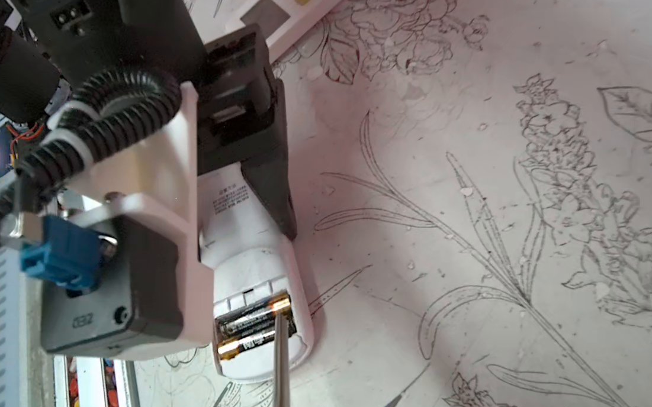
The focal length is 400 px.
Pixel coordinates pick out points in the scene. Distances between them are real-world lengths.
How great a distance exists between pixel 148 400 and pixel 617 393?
22.9 cm

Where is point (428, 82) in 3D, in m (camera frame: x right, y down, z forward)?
(0.060, -0.068, 0.254)

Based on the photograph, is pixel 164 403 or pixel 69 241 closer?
pixel 69 241

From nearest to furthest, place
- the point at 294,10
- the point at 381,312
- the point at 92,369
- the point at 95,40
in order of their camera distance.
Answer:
the point at 95,40, the point at 381,312, the point at 92,369, the point at 294,10

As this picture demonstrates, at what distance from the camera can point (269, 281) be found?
0.211m

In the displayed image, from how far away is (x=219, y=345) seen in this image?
0.208 metres

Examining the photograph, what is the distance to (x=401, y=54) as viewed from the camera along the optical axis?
26.8 cm

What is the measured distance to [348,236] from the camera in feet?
0.749

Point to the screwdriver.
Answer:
[279,372]

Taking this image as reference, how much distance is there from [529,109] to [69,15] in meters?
0.218

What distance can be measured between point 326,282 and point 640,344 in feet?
0.441

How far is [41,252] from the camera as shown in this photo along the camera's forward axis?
0.087 metres

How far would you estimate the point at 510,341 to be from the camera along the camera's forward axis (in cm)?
18.7

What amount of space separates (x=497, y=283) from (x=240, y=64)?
150mm

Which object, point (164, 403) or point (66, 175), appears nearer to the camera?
point (66, 175)

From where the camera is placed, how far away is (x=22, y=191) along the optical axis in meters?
0.084

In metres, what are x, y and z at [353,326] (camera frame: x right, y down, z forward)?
(0.013, 0.060, 0.208)

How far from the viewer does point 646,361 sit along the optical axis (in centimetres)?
17.2
